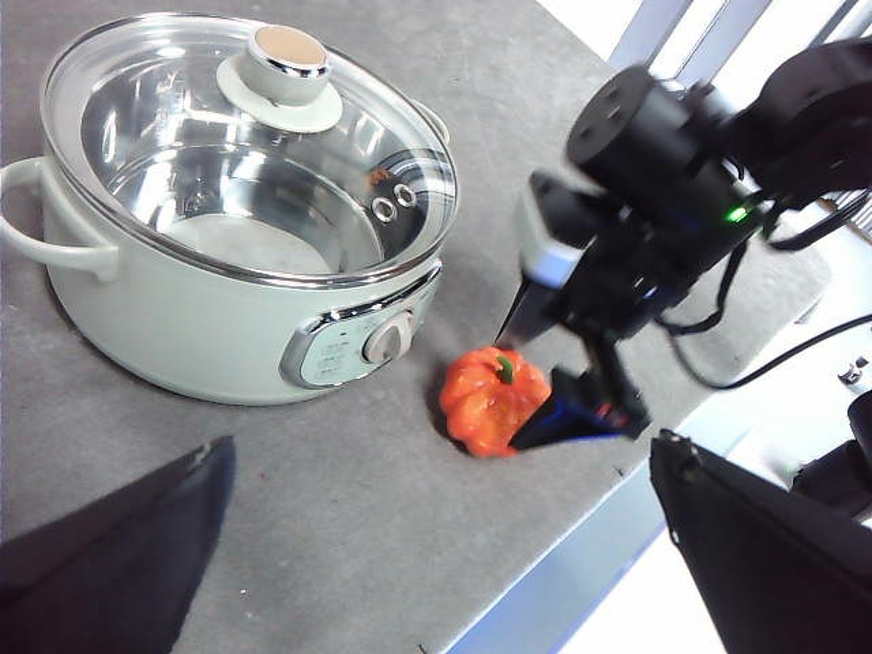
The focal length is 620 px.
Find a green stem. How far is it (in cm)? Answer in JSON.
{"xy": [507, 375], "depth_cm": 44.0}
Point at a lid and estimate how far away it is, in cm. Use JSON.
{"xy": [255, 184], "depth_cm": 48.8}
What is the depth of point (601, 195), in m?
0.350
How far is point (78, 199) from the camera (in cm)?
30.5
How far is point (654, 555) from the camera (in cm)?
46.1
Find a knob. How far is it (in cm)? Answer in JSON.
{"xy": [388, 341], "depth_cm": 38.2}
